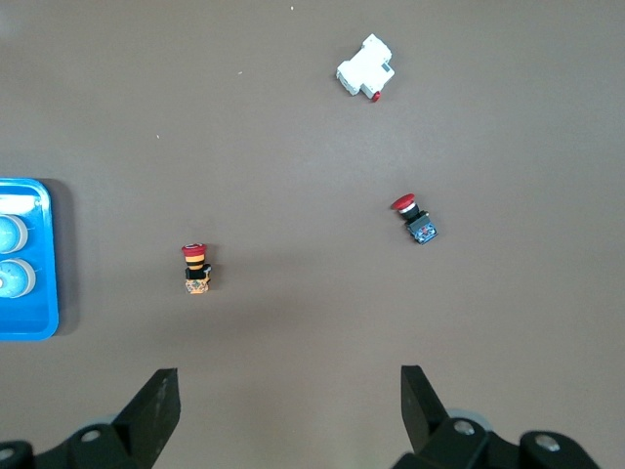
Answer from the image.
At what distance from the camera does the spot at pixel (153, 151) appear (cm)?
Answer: Roughly 61.0 cm.
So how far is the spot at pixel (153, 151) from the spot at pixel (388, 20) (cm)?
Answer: Around 42.8 cm, point to point.
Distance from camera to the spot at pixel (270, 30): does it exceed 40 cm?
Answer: Yes.
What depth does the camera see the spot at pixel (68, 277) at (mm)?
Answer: About 633 mm.
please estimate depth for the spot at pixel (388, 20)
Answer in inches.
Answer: The spot at pixel (388, 20) sits about 23.2 in away.
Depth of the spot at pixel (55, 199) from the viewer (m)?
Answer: It's roughly 0.618 m from the lens.
